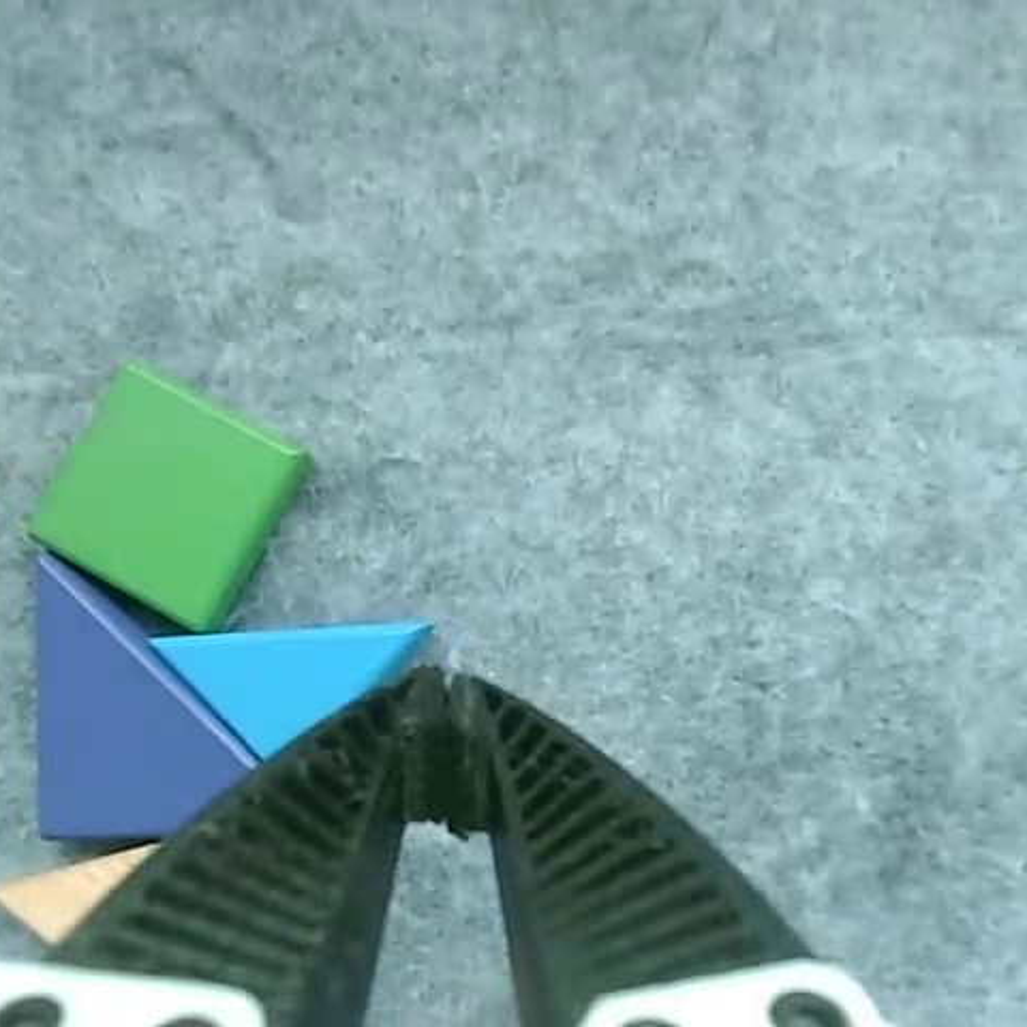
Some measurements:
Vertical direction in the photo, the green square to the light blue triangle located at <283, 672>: down.
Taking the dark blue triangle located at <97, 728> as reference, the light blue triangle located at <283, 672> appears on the right side in the photo.
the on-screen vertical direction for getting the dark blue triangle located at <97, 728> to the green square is up
